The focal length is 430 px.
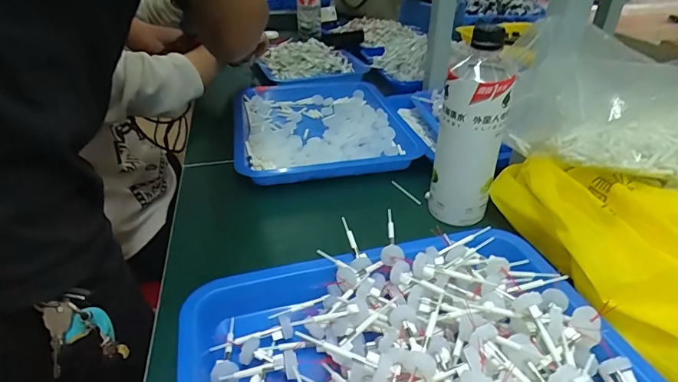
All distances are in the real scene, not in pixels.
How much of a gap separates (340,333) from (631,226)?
0.878 ft

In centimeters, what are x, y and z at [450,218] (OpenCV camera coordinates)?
(13.1, 3.3, 50.2)

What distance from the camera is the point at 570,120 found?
0.477 m

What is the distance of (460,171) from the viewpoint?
1.545 feet

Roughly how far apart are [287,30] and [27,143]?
1081 millimetres

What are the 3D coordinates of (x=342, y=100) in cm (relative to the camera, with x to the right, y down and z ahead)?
(0.7, -17.5, 82.4)

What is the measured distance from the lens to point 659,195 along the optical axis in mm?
393

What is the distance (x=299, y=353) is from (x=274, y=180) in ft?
0.888

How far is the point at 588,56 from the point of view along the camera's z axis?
44.6cm

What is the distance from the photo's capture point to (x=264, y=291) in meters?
0.390

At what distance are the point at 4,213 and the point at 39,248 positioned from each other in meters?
0.036

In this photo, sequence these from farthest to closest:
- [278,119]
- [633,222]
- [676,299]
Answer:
1. [278,119]
2. [633,222]
3. [676,299]

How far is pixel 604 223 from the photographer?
37.6 centimetres

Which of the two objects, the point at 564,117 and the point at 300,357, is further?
the point at 564,117

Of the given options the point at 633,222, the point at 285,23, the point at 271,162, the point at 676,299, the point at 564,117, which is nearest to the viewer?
the point at 676,299

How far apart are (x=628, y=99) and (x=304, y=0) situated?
2.853 ft

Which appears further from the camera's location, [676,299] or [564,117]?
[564,117]

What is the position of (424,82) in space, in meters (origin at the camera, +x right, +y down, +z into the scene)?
(0.168, -0.213, 0.836)

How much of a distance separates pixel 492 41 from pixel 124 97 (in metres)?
0.539

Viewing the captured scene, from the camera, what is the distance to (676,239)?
1.164ft

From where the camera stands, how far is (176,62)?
714 mm

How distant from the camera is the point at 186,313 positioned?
0.354 meters
